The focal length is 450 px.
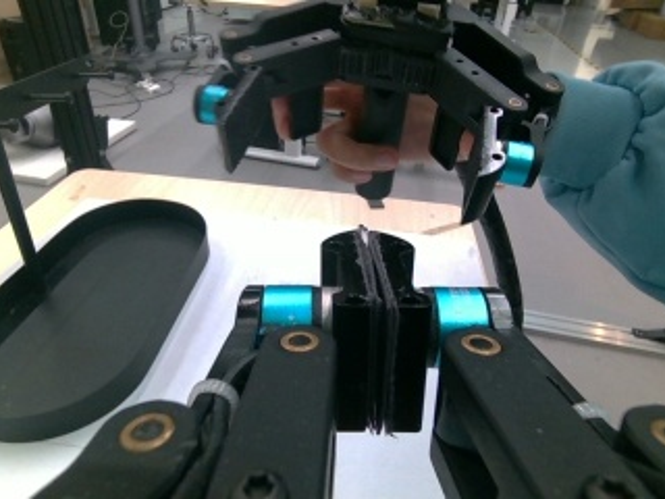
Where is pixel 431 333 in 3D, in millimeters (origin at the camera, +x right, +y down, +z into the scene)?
(18, 16, 84)

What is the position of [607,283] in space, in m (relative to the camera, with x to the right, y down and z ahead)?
(0.892, 0.111, 1.478)

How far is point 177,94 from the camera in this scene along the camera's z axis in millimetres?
2817

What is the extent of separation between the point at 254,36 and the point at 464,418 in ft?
0.604

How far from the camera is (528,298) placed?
1.401m

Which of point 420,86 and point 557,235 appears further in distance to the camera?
point 557,235

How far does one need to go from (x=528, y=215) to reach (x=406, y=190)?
496 mm

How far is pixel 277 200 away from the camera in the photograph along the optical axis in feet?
2.070

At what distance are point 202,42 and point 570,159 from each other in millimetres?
4147

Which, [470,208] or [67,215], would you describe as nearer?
[470,208]

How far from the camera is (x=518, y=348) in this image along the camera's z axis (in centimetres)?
7.1

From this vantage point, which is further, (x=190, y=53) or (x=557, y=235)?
(x=190, y=53)

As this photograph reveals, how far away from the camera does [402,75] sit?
200 millimetres

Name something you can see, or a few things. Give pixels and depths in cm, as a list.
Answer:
- teal sleeve (655, 175): 26.2 cm
- shallow black oval plastic tray (36, 383): 35.2 cm

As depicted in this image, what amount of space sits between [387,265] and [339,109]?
167 mm

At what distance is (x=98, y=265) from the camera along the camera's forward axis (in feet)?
1.553

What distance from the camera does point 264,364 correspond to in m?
0.066

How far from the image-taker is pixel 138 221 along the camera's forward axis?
1.756 ft
